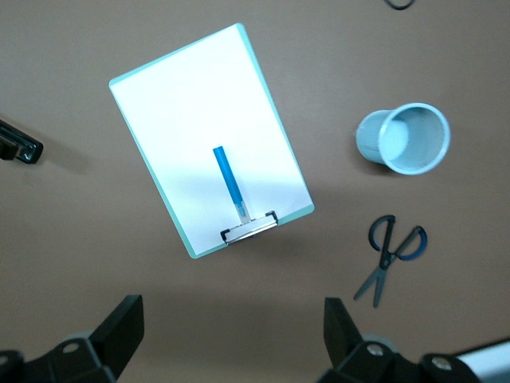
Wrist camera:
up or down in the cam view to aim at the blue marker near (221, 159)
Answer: Up, in the camera frame.
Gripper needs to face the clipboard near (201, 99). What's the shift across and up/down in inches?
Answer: Jog 2.8 in left and 6.5 in up.
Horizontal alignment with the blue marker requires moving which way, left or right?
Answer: Confirmed: left.
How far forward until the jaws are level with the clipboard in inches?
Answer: The clipboard: 13.0 in.
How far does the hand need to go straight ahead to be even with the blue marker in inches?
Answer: The blue marker: 12.6 in.
